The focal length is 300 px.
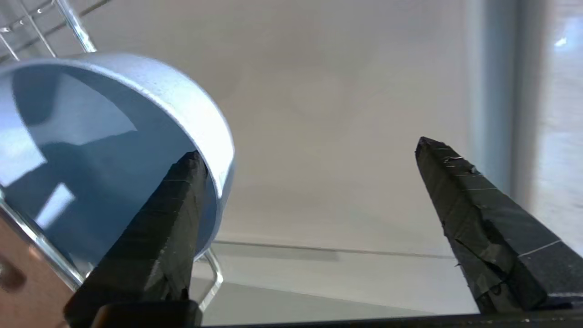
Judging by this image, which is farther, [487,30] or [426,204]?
[426,204]

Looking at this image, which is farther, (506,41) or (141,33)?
(141,33)

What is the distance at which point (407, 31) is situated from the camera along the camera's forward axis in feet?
0.680

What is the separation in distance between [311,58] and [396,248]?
21.9 cm

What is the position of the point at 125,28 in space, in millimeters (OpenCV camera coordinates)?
(-162, -135, 286)

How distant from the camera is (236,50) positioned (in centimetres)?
25.8

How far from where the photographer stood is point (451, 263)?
0.310m

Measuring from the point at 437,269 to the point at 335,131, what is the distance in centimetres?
19.4

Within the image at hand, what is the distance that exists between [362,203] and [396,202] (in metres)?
0.033

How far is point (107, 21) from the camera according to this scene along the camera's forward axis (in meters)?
0.287

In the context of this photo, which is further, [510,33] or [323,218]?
[323,218]

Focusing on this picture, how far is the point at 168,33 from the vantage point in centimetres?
27.3

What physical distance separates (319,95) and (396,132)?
7.3cm

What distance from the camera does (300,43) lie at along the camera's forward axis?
23.7 cm

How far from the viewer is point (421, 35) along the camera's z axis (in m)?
0.206

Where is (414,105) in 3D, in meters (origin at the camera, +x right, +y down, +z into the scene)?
(0.097, -0.049, 0.235)

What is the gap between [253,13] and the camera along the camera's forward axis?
0.236 m

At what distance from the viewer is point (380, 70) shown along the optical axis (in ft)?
0.749

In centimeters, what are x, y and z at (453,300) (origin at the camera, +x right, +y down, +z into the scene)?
(18.5, 15.2, 33.8)

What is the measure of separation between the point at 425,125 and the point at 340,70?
8.2 centimetres

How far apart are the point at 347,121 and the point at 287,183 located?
10.3 centimetres
